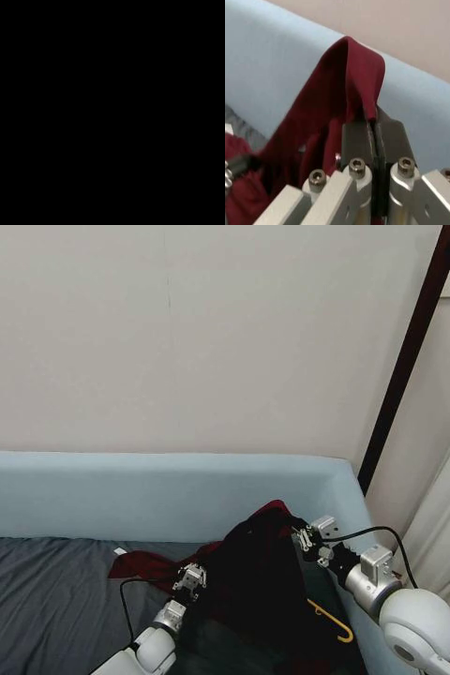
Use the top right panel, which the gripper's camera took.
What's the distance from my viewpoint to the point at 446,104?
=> It's about 0.475 meters away.
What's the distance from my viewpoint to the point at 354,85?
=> It's about 0.133 meters away.
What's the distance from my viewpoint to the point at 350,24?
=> It's about 0.680 meters away.
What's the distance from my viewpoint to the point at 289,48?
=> It's about 0.695 meters away.
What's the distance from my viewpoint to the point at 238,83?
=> It's about 0.897 meters away.
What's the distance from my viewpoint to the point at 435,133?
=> It's about 0.488 meters away.
